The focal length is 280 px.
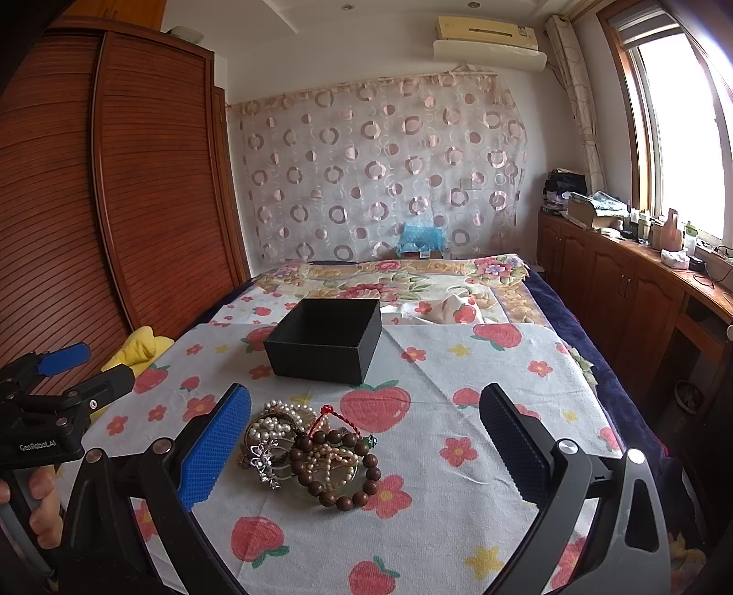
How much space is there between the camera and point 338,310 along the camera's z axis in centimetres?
42.5

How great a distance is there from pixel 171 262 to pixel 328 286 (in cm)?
74.5

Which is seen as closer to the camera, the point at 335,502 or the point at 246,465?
the point at 335,502

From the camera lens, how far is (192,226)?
1.04 metres

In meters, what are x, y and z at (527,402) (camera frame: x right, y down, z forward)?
(0.181, 0.104, 0.264)

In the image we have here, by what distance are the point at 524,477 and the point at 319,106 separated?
2.31m

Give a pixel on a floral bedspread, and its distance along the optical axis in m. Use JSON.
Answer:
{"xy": [390, 279], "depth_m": 1.350}

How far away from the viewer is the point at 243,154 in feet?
6.31

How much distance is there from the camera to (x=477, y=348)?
366mm

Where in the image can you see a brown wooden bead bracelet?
(341, 476)

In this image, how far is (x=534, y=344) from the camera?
1.157 ft

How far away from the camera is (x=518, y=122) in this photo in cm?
152.8

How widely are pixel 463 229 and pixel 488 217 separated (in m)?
0.22

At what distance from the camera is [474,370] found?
1.074 feet

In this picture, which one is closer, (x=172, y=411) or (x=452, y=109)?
(x=172, y=411)

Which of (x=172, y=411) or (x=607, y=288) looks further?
(x=607, y=288)

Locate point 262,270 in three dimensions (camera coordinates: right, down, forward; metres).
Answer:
(-0.916, -0.338, 2.381)

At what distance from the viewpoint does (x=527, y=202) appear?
180.4 cm

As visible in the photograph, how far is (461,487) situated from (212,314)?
1.09 m
